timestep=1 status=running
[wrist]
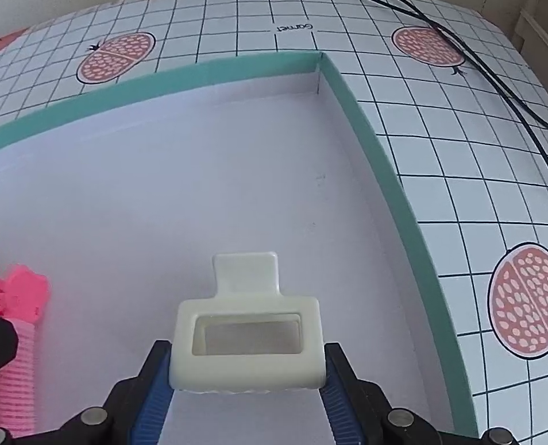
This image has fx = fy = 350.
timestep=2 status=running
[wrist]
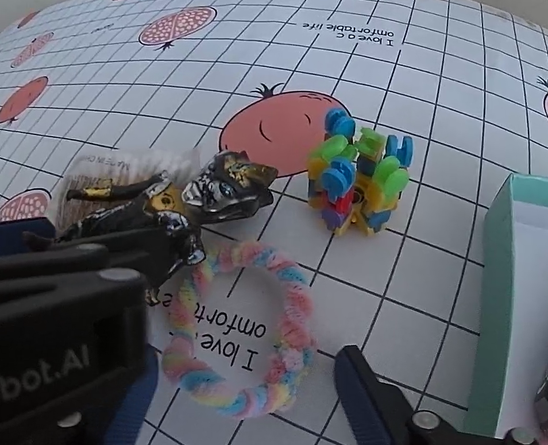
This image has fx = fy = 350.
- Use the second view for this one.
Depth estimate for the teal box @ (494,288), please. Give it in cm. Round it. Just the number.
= 11
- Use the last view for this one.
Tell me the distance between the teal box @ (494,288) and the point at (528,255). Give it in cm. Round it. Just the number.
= 3
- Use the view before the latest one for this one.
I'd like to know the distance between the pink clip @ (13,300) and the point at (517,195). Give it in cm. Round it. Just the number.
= 28
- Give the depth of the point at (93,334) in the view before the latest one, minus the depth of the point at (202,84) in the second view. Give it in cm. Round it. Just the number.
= -8
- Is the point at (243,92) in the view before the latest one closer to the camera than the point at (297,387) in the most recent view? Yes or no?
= no
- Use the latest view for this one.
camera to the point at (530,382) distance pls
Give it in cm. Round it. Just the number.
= 10
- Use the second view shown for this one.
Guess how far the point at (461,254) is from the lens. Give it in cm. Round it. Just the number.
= 14
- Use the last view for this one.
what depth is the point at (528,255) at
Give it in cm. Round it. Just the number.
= 13
